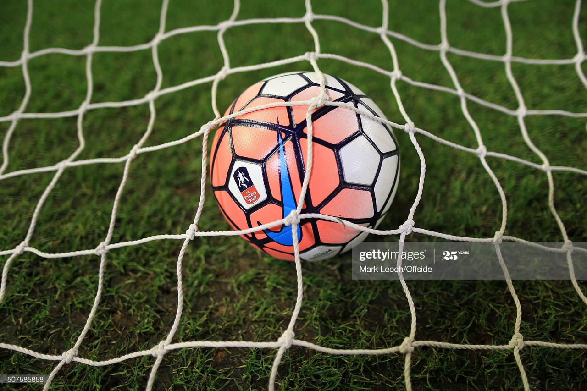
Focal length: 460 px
How far from the camera would you say the orange and white soccer ball near (282, 162) is? No need to be exact. Answer in a sentence.
=> I'd say 52 cm.
Camera-to-point (242, 308) range? No need to be exact. Tell me briefly.
=> About 65 cm from the camera.
Tell me if point (305, 204) is beyond 80 cm from the camera. True or false?
=> false
Along the viewing direction, how far away is point (263, 158)? No need to be exact. Tell me briefly.
=> 52 cm.
Estimate how far point (536, 205) lies from the orange and white soccer ball near (282, 162) in the physical scene. No need to be exact. Answer in a sentence.
=> They're about 44 cm apart.
